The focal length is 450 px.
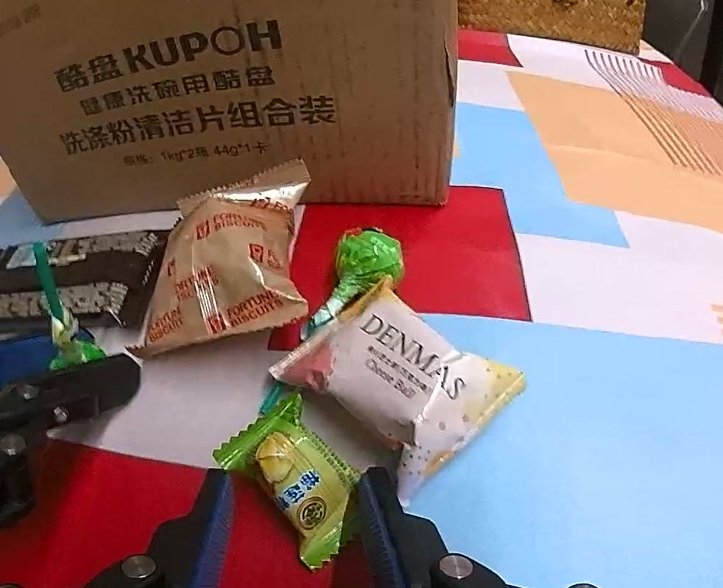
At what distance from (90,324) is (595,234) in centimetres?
22.5

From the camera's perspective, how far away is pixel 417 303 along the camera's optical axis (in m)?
0.167

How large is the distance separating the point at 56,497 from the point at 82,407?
0.040 metres

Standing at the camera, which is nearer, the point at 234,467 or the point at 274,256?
the point at 234,467

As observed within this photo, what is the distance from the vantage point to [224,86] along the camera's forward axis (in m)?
0.160

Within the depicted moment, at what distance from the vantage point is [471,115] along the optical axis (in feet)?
0.892

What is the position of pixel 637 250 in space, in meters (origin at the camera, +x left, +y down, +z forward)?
(-0.132, -0.025, 0.187)

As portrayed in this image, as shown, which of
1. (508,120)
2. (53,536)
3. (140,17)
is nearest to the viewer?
(53,536)

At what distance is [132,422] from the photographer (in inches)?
5.38

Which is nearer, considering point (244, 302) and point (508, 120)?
point (244, 302)

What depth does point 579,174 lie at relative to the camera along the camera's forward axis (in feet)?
0.747

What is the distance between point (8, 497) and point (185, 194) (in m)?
0.163

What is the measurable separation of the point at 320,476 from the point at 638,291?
15.3cm

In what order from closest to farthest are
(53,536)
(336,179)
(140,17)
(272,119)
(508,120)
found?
(53,536)
(140,17)
(272,119)
(336,179)
(508,120)

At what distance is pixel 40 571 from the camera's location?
98 mm

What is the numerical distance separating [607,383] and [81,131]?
0.793ft

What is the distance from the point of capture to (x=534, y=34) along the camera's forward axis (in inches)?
16.56

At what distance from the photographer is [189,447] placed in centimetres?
13.1

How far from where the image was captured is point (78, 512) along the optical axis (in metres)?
0.114

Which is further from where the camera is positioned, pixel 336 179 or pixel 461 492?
pixel 336 179

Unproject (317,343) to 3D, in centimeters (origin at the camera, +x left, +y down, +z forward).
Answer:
(1.3, 1.5, 13.7)

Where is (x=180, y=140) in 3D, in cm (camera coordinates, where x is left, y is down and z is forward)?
(7.6, -7.0, 18.0)

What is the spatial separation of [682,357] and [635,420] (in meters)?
0.043
